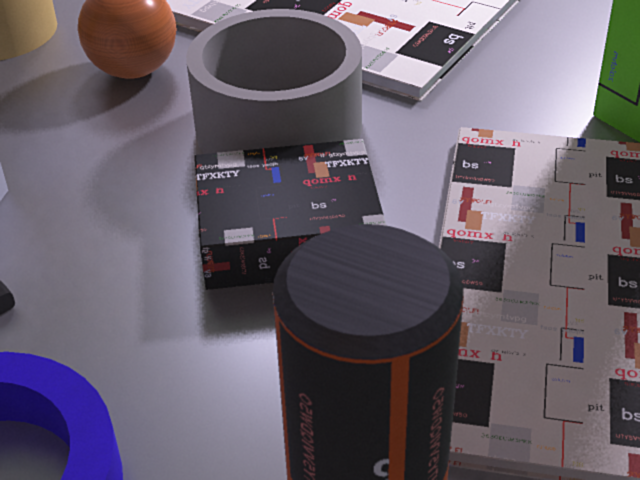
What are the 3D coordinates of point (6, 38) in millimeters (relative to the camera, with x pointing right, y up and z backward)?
(-191, 123, -630)

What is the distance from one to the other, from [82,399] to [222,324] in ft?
0.269

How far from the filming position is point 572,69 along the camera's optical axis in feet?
2.010

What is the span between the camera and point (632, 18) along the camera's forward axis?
20.60 inches

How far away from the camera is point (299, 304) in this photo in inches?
10.94

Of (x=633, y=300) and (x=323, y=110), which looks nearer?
(x=633, y=300)

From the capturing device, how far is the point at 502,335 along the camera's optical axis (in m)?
0.438

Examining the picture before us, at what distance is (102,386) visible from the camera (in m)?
0.435

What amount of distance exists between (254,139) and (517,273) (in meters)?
0.151

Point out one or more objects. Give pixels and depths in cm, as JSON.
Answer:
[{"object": "box", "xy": [277, 205], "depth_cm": 48.0}]

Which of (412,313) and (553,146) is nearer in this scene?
(412,313)

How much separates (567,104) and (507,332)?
0.195m

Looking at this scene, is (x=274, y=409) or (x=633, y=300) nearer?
(x=274, y=409)

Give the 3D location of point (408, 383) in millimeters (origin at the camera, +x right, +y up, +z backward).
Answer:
(24, -38, -278)

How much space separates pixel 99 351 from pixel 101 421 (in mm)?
65

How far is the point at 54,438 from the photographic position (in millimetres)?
415

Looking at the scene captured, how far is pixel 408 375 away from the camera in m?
0.275

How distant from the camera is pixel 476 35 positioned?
63.6cm
